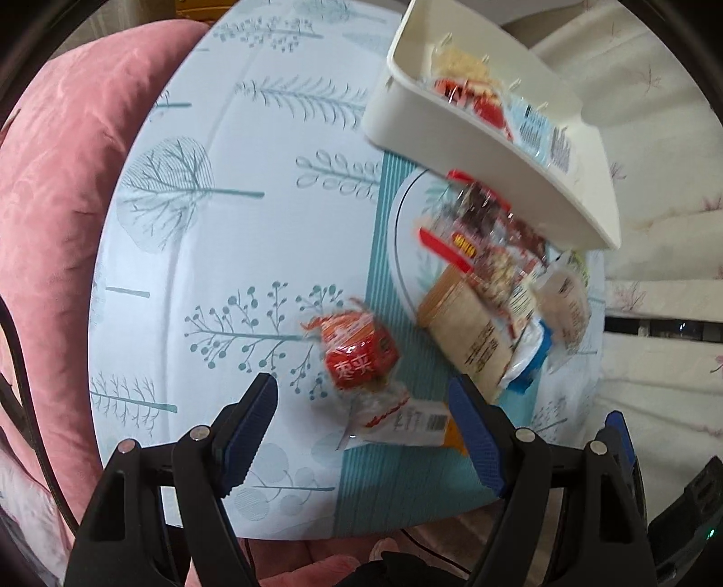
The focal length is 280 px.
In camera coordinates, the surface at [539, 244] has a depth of 263 millimetres.
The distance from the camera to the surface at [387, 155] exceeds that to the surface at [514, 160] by 51 millimetres.
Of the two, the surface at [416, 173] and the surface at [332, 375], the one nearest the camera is the surface at [332, 375].
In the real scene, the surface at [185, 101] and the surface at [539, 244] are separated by 389 millimetres, point to point.
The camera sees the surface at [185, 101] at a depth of 161 millimetres.
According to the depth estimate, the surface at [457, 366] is 216 millimetres from the camera.
